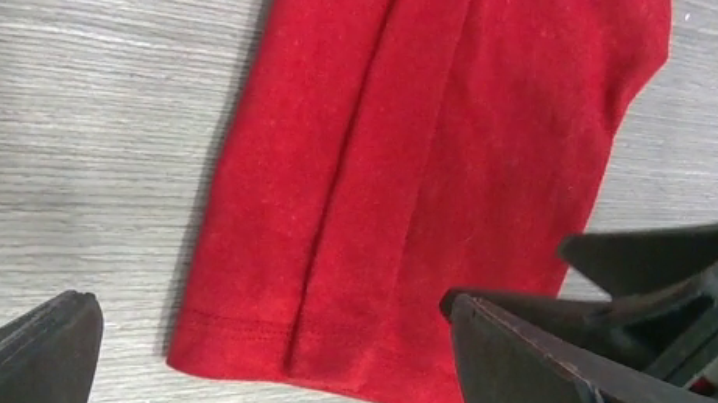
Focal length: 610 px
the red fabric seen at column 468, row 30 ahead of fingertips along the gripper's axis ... 16.8 centimetres
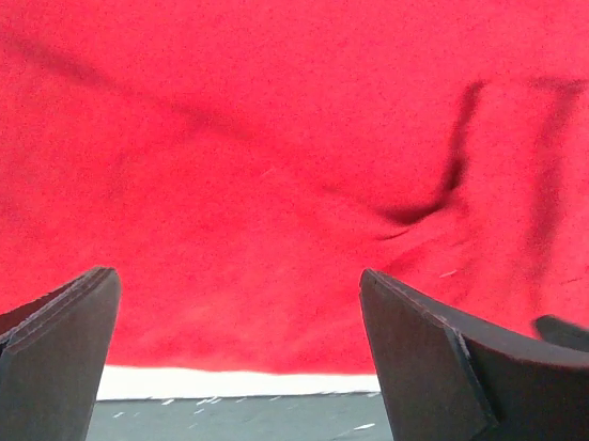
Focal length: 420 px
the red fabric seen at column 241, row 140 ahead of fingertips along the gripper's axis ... 11.0 centimetres
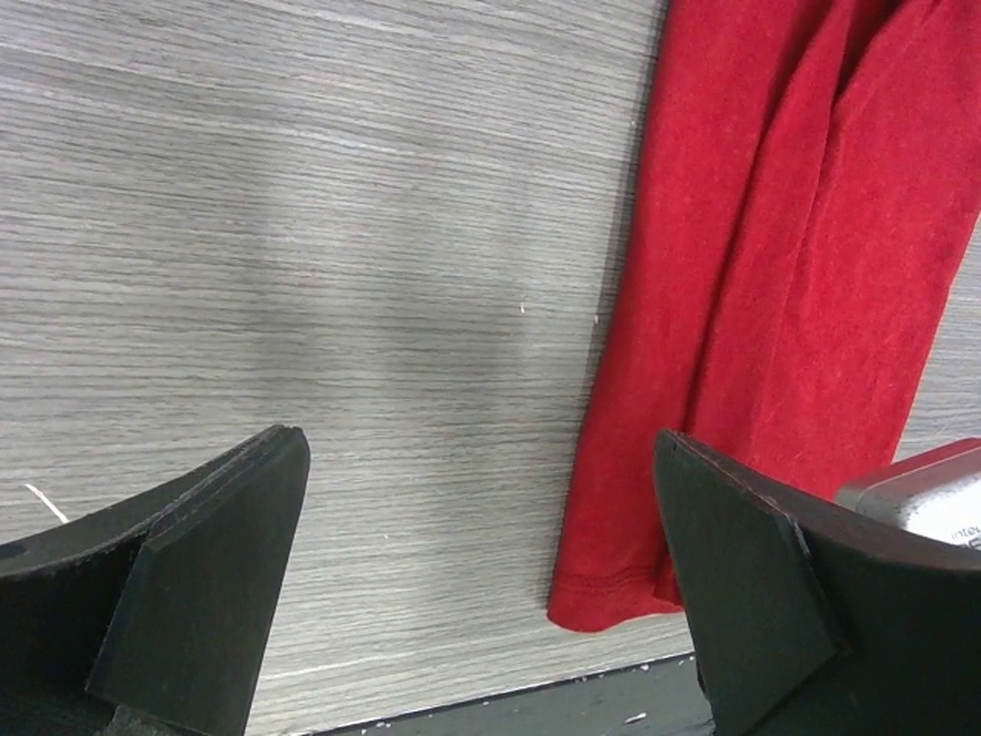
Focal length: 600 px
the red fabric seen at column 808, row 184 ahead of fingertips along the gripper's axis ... 15.3 centimetres
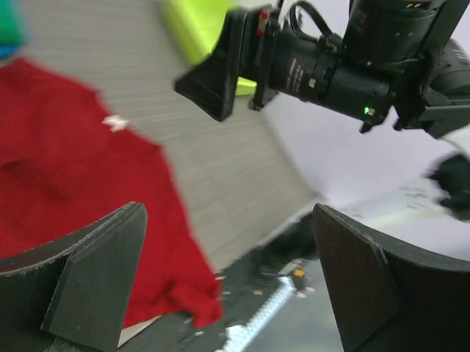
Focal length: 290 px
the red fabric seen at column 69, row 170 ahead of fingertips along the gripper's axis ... 21.1 centimetres
